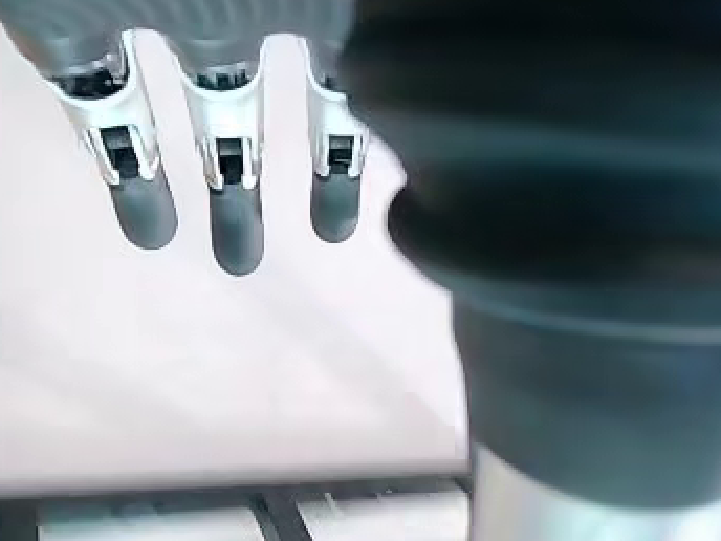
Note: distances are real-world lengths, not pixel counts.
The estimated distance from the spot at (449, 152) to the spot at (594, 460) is 35mm.
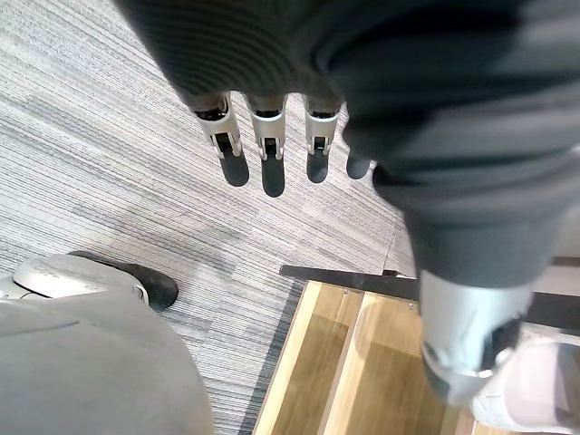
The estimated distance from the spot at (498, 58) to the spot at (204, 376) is 594mm.
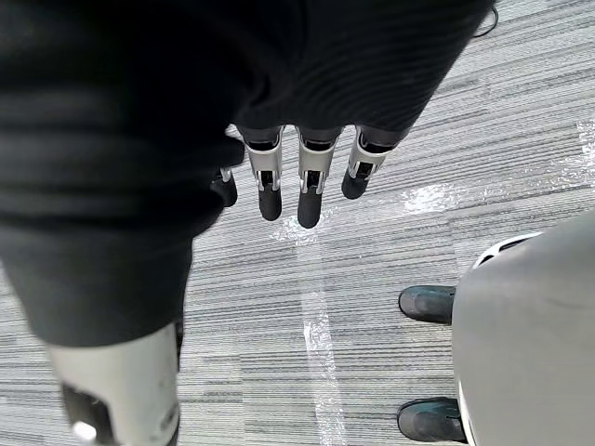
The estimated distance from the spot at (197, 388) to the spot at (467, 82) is 819mm.
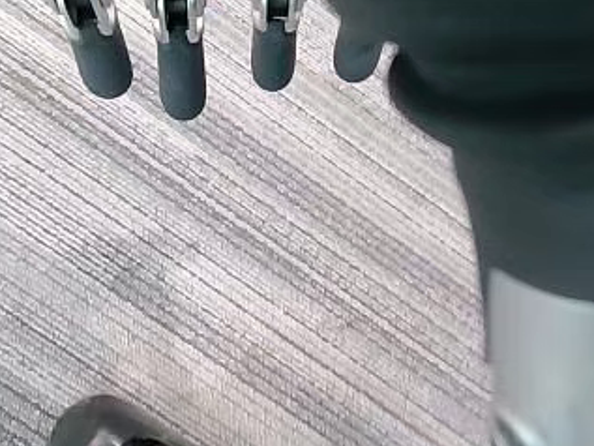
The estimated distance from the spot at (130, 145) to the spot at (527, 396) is 351mm.
